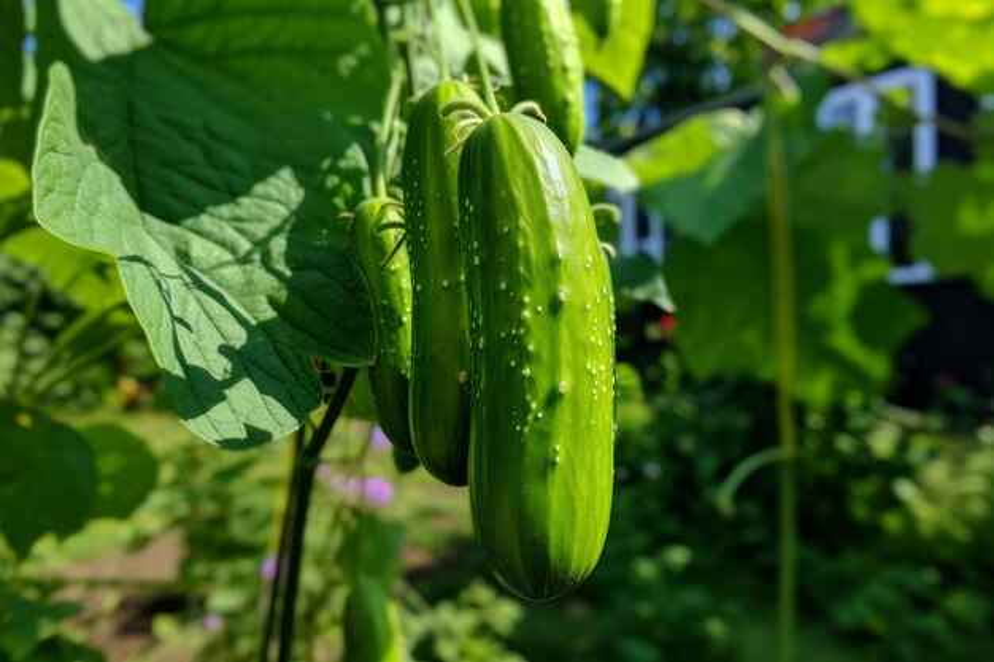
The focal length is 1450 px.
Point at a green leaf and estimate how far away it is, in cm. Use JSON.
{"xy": [210, 234], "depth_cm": 45.9}
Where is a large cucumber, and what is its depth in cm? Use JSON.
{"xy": [535, 356], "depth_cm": 41.7}
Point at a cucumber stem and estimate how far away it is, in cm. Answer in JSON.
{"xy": [386, 130], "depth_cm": 47.4}
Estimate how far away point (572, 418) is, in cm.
41.5
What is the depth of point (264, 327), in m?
0.44
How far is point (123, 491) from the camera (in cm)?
61.9
